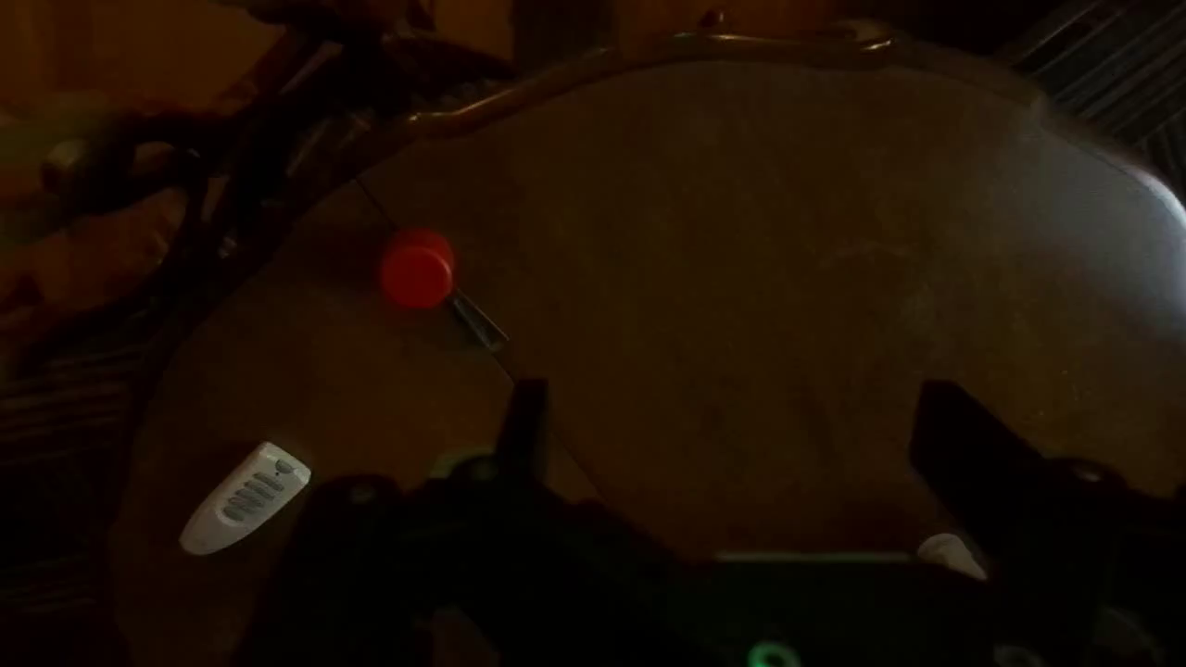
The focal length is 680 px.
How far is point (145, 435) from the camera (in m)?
0.562
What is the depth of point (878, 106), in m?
0.515
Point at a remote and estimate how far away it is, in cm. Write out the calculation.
Position in the image: (270, 478)
Endpoints: (221, 483), (261, 524)
Size in pixels = √((261 - 221)² + (524 - 483)²) = 57 px
Physical size ≈ 4.9 cm
Depth = focal length × physical size / size in pixels = 680 × 4.9 / 57 = 58.5 cm
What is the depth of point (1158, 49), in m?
1.183
